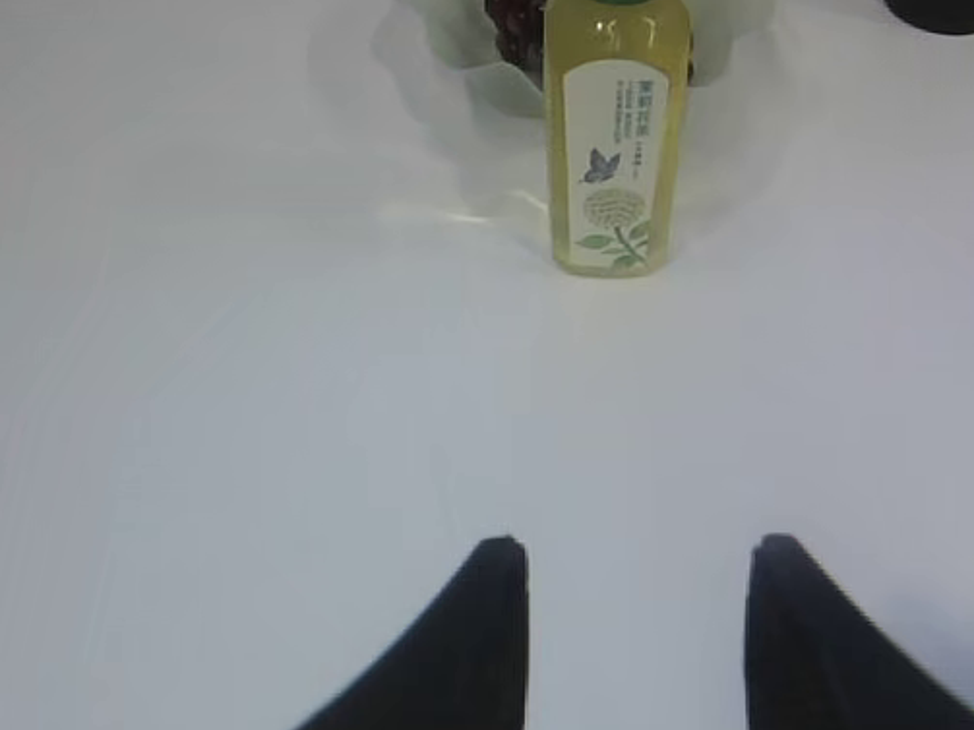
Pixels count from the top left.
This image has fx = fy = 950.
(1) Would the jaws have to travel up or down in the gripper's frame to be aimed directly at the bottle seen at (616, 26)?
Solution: Move the gripper up.
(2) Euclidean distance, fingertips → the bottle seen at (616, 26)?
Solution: About 304 millimeters straight-line.
